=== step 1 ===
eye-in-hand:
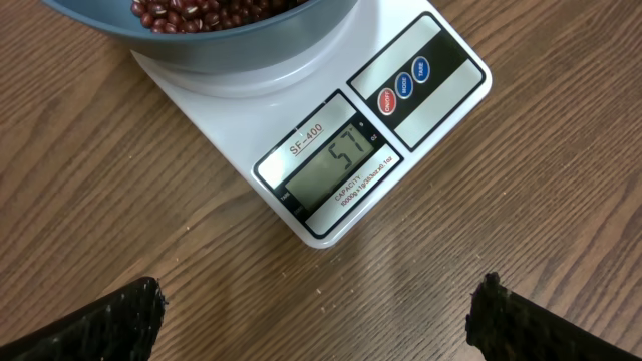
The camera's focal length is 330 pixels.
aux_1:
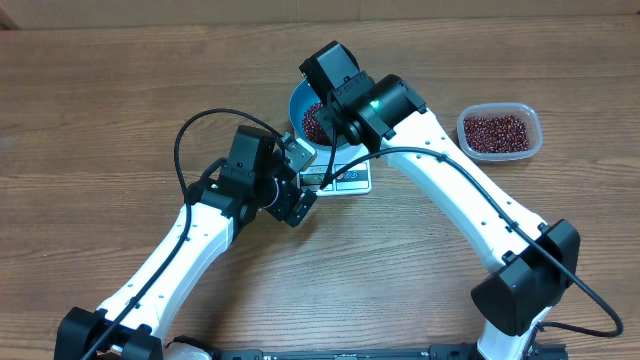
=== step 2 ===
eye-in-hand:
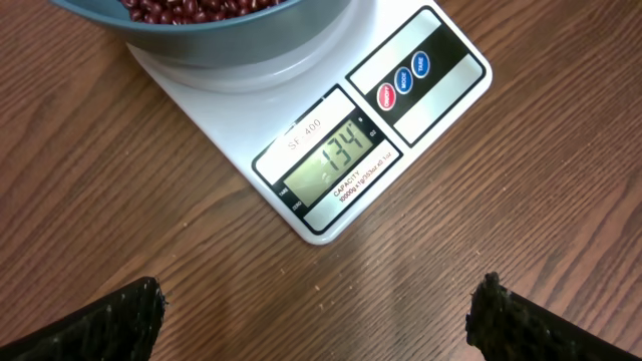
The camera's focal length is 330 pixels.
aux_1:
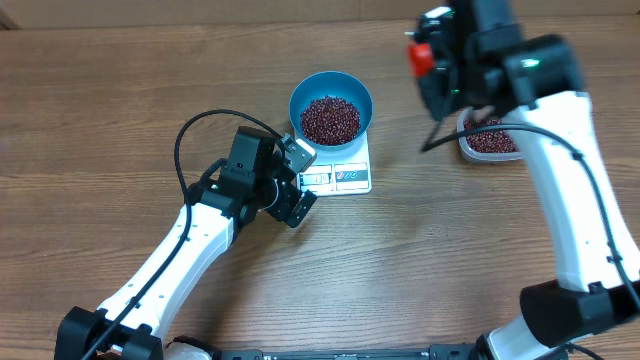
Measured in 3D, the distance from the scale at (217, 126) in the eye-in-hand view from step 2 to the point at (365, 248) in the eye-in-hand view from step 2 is 10.9 cm.
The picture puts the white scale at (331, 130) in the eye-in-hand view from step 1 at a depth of 18.3 cm.
